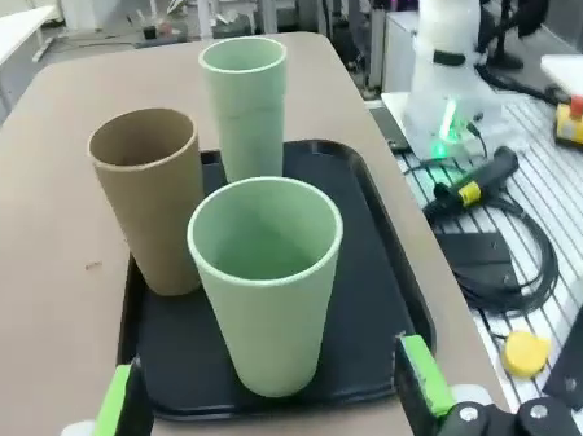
Input: Would the tan cup @ (x=132, y=148) make it through a 30 mm-wide passage?
Output: No
Input: how far between the black tray @ (x=377, y=305) and the mint cup @ (x=264, y=234)
Output: About 149 mm
Input: Depth estimate for the mint cup @ (x=264, y=234), please.
Output: About 320 mm
